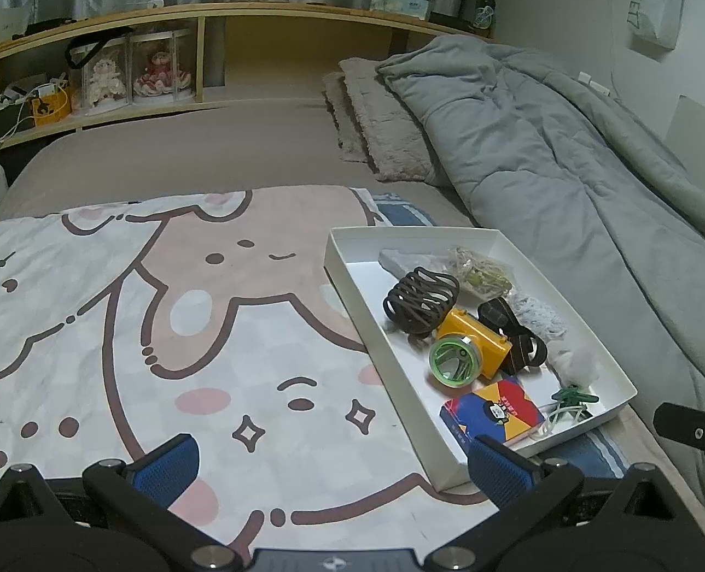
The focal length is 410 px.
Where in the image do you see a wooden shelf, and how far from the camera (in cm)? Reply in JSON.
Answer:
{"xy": [116, 70], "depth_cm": 88.1}

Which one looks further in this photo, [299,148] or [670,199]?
[299,148]

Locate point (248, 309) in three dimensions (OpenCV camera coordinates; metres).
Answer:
(-0.112, 0.024, 0.427)

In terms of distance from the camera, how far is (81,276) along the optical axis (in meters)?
0.42

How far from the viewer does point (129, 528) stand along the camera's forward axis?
6.1 cm

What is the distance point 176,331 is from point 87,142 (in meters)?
0.71

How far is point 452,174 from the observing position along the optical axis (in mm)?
722

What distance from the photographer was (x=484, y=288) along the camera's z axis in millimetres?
457

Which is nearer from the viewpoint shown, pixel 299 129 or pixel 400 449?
pixel 400 449

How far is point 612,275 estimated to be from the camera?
47.7 centimetres

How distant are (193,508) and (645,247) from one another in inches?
24.03

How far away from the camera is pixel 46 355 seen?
32.4 centimetres

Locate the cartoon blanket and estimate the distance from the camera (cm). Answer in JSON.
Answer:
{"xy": [88, 326], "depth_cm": 36.5}

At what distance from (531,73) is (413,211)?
54.2 centimetres

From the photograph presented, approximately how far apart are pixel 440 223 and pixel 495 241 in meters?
0.13

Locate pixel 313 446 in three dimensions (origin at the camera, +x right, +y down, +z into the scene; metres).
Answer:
(-0.032, 0.131, 0.316)

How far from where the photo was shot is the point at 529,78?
814mm

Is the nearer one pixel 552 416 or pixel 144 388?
pixel 144 388

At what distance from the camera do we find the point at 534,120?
2.376 ft
